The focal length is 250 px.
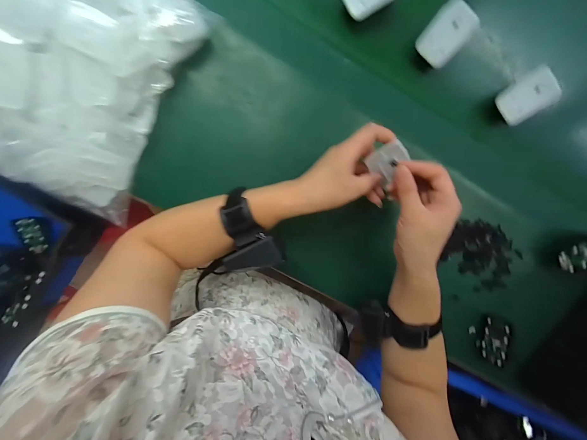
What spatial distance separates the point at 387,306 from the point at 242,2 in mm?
471

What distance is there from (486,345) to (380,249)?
226mm

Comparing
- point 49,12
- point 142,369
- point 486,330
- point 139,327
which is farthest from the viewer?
point 486,330

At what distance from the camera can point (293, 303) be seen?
387 millimetres

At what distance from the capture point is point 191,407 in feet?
0.562

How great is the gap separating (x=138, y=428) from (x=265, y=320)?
14.1 centimetres

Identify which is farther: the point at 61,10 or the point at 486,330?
the point at 486,330

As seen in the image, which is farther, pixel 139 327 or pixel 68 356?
pixel 139 327

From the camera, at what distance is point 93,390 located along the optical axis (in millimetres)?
150

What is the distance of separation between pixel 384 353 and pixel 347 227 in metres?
0.186

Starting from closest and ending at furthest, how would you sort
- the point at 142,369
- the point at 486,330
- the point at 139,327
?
the point at 142,369
the point at 139,327
the point at 486,330

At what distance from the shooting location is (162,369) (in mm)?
170

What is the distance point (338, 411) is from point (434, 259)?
0.589ft

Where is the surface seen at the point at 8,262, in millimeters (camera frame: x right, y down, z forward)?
(-494, 74, 436)

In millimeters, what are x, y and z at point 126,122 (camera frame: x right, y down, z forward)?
(-199, -116, 300)

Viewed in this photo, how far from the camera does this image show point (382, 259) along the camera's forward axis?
13.36 inches

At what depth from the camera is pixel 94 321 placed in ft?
0.627

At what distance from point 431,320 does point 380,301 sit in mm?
61

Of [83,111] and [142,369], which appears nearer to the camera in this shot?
[142,369]

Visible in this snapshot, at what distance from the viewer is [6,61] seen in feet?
0.875

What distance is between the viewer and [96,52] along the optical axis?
0.271 metres

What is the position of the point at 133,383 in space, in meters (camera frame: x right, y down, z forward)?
(-0.097, 0.099, 0.153)

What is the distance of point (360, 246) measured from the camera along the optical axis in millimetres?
357
